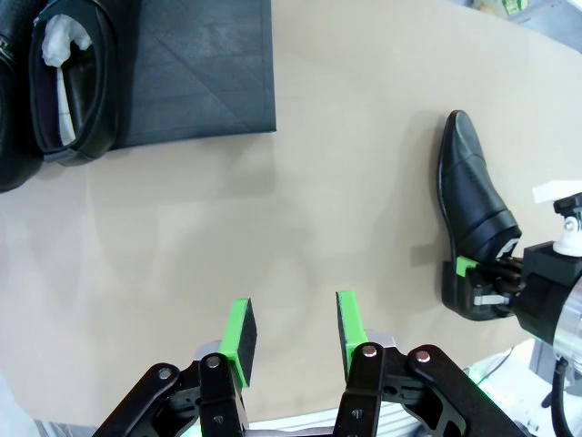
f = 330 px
Point x=264, y=339 sits 401 mm from the camera.
The distance of point x=342, y=161 from point x=519, y=409 is about 669 mm.
The distance from the camera to point x=234, y=222 is 375 mm.
Of the two, point x=519, y=409 and point x=309, y=403, the one nearest the camera is point x=309, y=403.
Point x=342, y=161 sits 389 mm from the camera.
